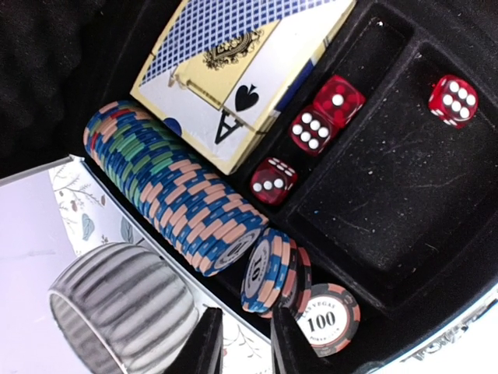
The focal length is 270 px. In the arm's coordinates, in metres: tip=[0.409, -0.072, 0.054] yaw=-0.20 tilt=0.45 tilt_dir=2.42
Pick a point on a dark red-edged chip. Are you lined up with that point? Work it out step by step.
Dark red-edged chip: pixel (329, 322)
Spot straight below the gripper: (258, 300)
Error right in the picture ≈ 0.031 m
Error up in the picture ≈ -0.020 m
Picture right, in the arm's axes = (cos(yaw), sin(yaw)) = (cos(-0.20), sin(-0.20)) = (0.980, -0.199)
Picture up, in the arm's axes = (-sin(yaw), cos(yaw)) = (0.199, 0.980)
Move = error right × picture right + error up × picture up = 0.031 × (0.980, -0.199) + (-0.020) × (0.199, 0.980) = (0.026, -0.026) m
New position = tip + move = (0.409, -0.072) + (0.026, -0.026) = (0.435, -0.098) m
Length of the move = √(0.026² + (-0.026)²) = 0.037 m
Lined up (within 0.02 m)? 0.037 ≥ 0.02, so no
